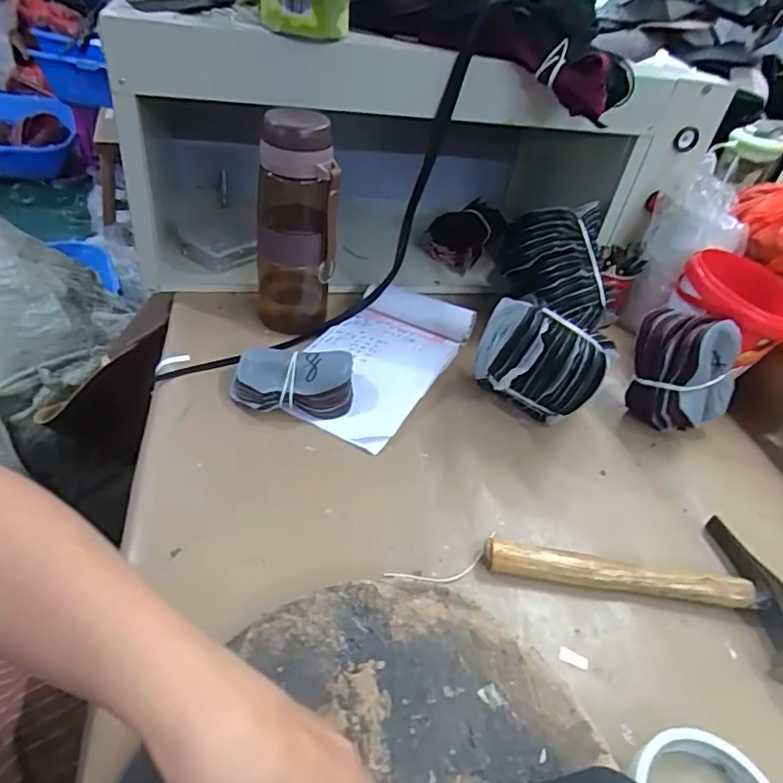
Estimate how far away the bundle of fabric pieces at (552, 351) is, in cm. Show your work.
Edge pixels: (483, 331), (596, 391)
Real size ≈ 12.5 cm
Size in the image = √((596 - 483)² + (391 - 331)²) = 128 px
Focal length ≈ 550 px
Depth = focal length · real size / size in the image = 550 · 12.5 / 128 = 53.7 cm
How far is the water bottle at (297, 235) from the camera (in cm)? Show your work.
Edge pixels: (302, 108), (292, 334)
Real size ≈ 23.6 cm
Size in the image = √((302 - 292)² + (334 - 108)²) = 226 px
Depth = focal length · real size / size in the image = 550 · 23.6 / 226 = 57.4 cm
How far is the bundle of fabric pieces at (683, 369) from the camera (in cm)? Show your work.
Edge pixels: (675, 308), (675, 430)
Real size ≈ 12.5 cm
Size in the image = 430 - 308 = 122 px
Depth = focal length · real size / size in the image = 550 · 12.5 / 122 = 56.4 cm
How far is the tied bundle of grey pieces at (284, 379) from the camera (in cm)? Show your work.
Edge pixels: (230, 387), (353, 392)
Real size ≈ 12.1 cm
Size in the image = √((353 - 230)² + (392 - 387)²) = 123 px
Depth = focal length · real size / size in the image = 550 · 12.1 / 123 = 54.1 cm
